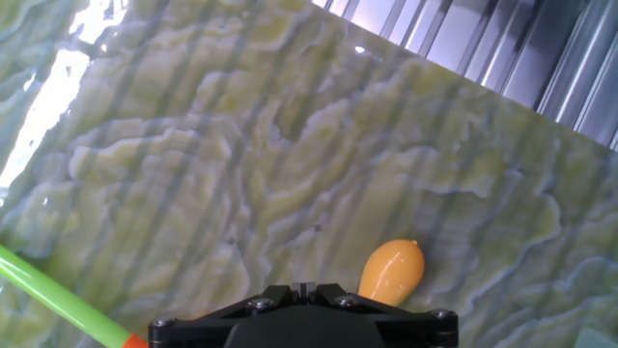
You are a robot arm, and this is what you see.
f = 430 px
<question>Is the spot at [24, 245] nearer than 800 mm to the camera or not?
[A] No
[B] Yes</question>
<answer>[B]</answer>
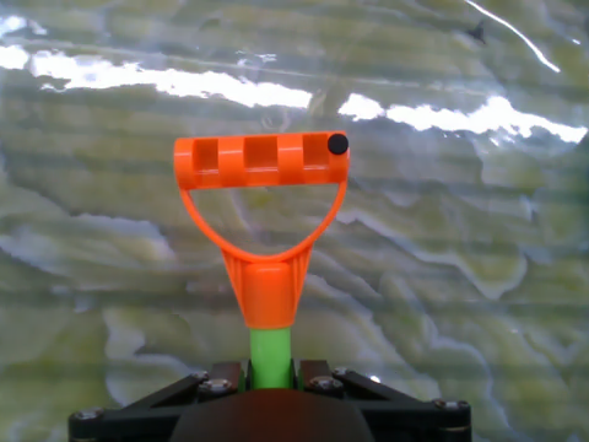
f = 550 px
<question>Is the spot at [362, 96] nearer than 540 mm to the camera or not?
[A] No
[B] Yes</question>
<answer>[B]</answer>
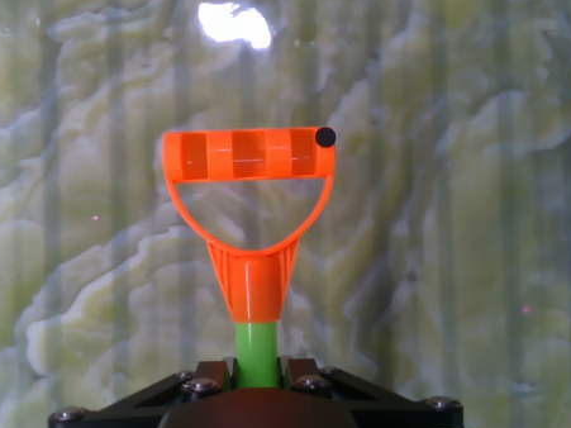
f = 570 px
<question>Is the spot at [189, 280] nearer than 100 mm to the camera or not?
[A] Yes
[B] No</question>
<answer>[B]</answer>
